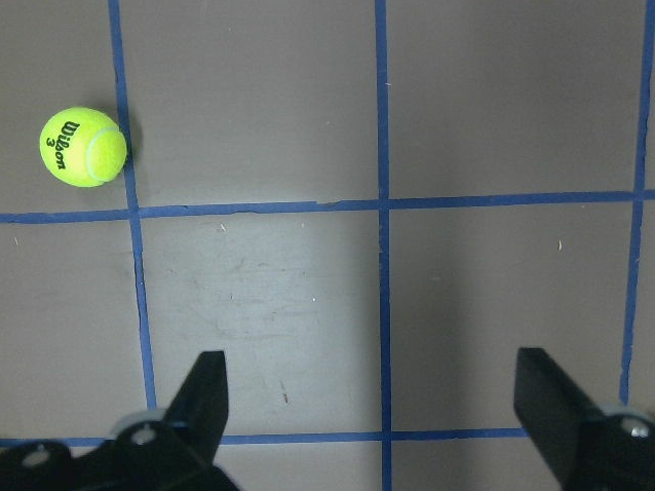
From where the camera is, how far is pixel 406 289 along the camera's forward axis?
0.464 metres

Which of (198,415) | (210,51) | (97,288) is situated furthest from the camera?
(97,288)

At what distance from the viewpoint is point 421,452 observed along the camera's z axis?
0.492m

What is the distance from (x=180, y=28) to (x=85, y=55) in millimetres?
90

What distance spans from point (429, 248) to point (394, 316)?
7.5cm

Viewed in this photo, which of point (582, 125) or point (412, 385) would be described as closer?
point (582, 125)

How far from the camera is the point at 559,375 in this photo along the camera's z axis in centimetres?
12.3

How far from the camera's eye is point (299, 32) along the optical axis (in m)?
0.427

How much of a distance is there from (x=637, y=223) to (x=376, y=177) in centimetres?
25.1

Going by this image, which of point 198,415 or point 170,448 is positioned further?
point 198,415

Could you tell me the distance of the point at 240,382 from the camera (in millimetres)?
485

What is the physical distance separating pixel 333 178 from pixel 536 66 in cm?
20.8

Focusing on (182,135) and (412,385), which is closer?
(182,135)

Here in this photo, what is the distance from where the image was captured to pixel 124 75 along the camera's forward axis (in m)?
0.438

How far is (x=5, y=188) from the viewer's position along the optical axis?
0.459 m

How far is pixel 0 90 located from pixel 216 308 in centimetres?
28.1

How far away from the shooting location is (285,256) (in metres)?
0.462

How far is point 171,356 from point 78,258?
131mm

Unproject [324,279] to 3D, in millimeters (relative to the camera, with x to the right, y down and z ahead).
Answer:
(-2, 33, 464)

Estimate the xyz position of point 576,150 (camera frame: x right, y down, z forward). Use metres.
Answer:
(0.229, -0.088, 0.438)

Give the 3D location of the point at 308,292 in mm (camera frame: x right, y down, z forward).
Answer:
(-18, 45, 467)

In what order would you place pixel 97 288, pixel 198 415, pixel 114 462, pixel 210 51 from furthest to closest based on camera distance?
pixel 97 288 > pixel 210 51 > pixel 198 415 > pixel 114 462

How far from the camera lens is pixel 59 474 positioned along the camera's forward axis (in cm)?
9.2
